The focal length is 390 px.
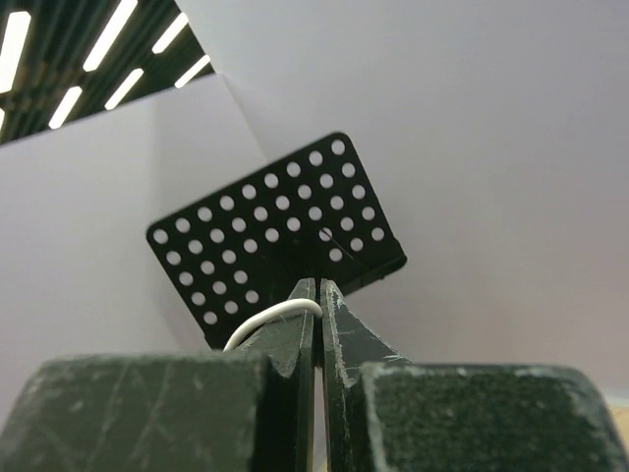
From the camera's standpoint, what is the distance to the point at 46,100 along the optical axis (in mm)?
3466

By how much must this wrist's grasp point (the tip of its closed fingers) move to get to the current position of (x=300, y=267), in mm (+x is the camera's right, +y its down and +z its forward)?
(-39, 29, 558)

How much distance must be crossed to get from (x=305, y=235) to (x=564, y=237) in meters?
0.46

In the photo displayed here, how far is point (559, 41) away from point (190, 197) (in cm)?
72.7

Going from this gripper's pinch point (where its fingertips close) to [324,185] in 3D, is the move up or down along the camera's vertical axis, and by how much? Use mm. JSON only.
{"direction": "up", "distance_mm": 117}

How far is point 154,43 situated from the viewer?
3.45 meters

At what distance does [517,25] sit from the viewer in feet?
1.89

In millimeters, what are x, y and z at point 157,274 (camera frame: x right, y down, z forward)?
(-337, 67, 790)

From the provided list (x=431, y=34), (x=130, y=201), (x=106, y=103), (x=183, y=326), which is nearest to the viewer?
(x=431, y=34)

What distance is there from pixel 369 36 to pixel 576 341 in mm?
718

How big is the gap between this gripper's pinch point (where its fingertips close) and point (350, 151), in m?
0.55

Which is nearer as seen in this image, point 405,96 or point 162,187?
point 405,96

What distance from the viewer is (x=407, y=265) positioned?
934 mm

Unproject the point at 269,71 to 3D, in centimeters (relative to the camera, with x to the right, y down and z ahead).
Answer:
(-12.2, -39.6, 89.4)

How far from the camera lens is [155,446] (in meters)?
0.03

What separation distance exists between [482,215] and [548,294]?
0.20m

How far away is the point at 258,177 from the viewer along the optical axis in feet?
2.19

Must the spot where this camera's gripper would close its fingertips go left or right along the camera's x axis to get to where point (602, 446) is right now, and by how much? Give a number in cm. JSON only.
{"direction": "right", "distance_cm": 2.3}

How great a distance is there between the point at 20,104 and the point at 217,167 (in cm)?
355.9

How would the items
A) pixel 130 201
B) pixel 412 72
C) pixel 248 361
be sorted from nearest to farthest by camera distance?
pixel 248 361
pixel 412 72
pixel 130 201

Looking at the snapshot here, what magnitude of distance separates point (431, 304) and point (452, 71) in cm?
52.9

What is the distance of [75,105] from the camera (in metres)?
3.75

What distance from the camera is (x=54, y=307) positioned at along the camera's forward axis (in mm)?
666

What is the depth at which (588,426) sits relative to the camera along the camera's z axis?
3.0 cm

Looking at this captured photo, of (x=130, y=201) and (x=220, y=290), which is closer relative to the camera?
(x=220, y=290)

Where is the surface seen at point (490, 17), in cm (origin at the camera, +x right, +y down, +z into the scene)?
(26.0, -34.7, 59.0)

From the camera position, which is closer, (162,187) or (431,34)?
(431,34)
